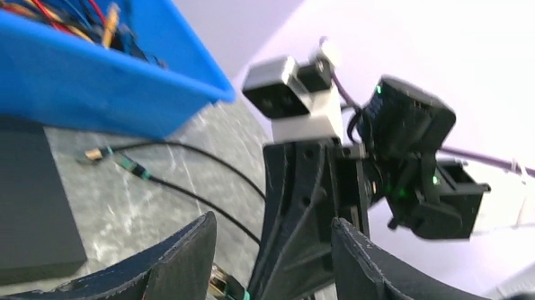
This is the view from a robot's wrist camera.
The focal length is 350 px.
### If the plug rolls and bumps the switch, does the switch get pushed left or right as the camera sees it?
left

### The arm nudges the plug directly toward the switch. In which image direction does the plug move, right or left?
left

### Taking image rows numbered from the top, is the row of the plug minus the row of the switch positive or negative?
positive

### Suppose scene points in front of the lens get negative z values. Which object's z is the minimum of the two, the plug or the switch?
the switch

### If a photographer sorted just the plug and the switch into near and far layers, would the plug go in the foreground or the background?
the foreground

